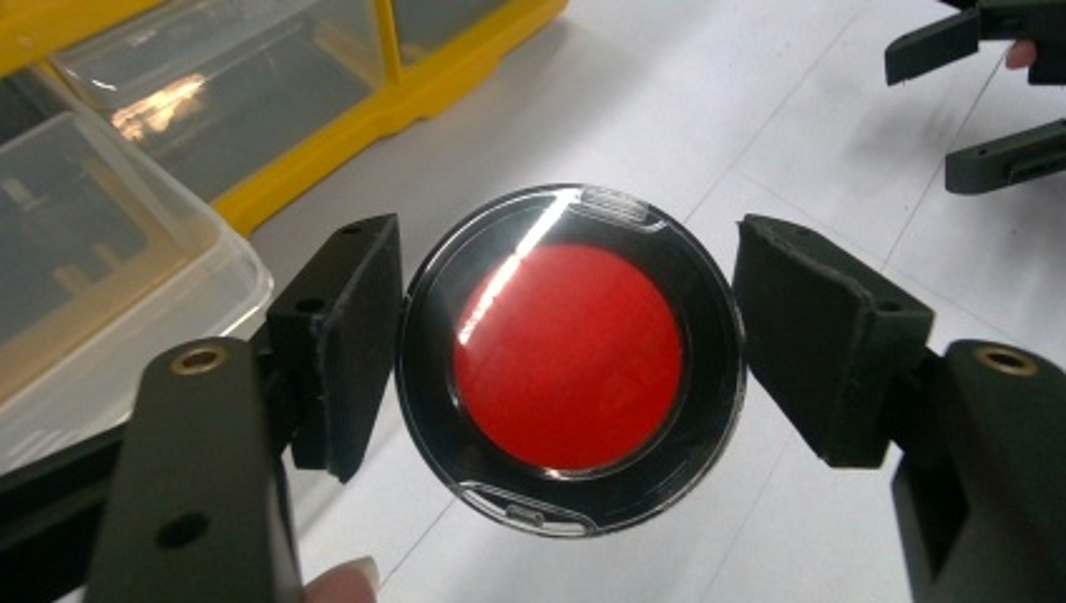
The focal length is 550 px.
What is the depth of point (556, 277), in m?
0.089
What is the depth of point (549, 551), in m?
0.200
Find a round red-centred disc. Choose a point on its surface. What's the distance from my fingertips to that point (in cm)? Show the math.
Where the fingertips would meet: pixel (557, 278), depth ≈ 10.8 cm
Round red-centred disc: pixel (566, 340), depth ≈ 8.6 cm
Ahead = object depth - fingertip depth = 8.6 - 10.8 = -2.2 cm
Right of the fingertips ≈ 0.1 cm
Down from the fingertips ≈ 1.1 cm
Total distance = √(ahead² + right² + down²) = √((-2.2)² + 0.1² + 1.1²) = 2.5 cm
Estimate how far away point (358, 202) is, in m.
0.266
